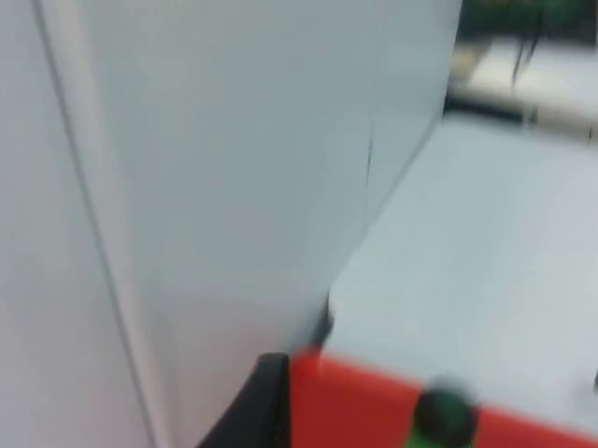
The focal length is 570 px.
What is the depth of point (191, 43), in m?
0.31
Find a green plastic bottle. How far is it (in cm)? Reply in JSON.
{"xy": [445, 417], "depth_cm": 26.8}
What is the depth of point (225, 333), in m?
0.45
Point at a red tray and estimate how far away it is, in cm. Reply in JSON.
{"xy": [346, 406], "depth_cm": 55.7}
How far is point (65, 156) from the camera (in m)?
0.26
